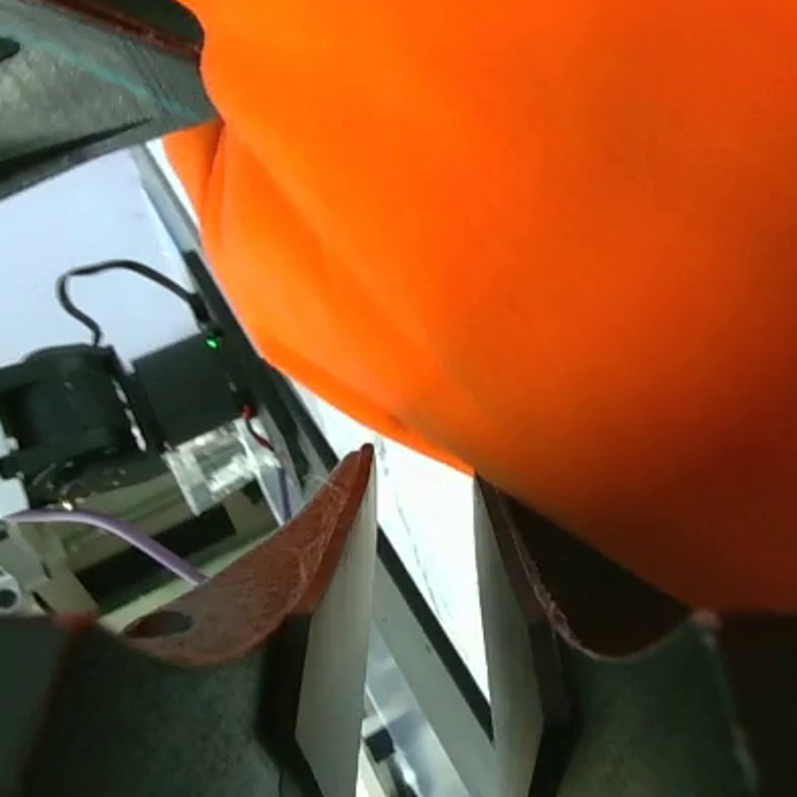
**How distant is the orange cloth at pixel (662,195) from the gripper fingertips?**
About 77 mm.

